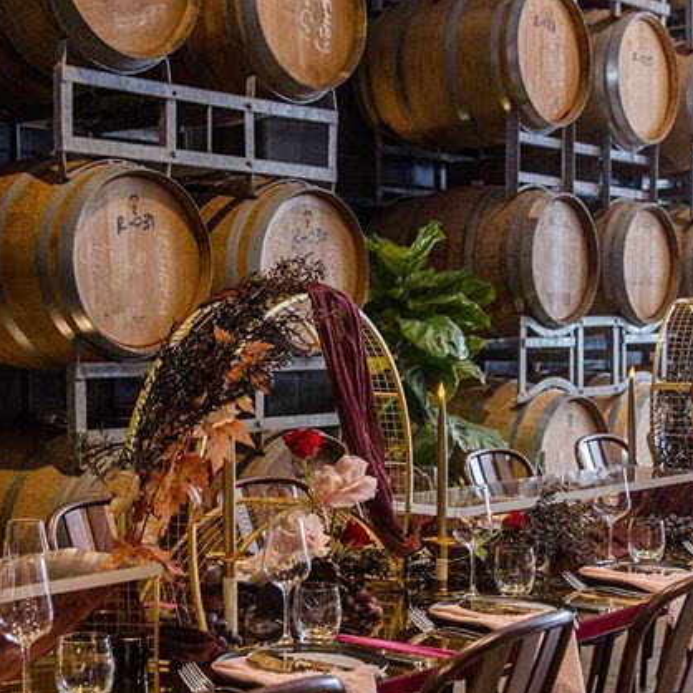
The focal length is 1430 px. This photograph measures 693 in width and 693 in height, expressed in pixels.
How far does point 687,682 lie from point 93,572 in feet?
3.66

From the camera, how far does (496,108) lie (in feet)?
20.2

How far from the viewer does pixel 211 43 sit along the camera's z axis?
16.5 ft

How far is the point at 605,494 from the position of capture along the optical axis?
3.61m

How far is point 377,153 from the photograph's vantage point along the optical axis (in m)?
6.58

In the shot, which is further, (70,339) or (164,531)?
(70,339)

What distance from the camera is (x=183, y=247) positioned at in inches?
182

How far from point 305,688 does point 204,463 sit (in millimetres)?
749

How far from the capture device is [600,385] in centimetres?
683

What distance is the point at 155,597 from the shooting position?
2448 millimetres

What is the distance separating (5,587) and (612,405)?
5.09 m

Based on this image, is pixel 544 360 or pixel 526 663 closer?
pixel 526 663

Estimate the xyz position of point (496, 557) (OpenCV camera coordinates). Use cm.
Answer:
(31, 44, 295)

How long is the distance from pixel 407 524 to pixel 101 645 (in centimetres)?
119

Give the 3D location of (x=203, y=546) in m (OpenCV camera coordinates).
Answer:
(-0.30, 0.42, 2.99)

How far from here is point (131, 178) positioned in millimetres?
4425

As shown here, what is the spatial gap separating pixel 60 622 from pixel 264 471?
2.59 m

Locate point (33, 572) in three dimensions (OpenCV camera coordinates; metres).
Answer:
(-0.46, 0.34, 2.11)

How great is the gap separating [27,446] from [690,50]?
183 inches

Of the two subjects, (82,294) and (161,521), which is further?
(82,294)

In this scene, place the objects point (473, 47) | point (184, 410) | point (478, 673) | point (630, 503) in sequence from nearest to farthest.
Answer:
point (478, 673), point (184, 410), point (630, 503), point (473, 47)

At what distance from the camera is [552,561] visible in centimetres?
333

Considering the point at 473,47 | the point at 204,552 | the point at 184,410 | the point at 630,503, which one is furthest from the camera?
the point at 473,47
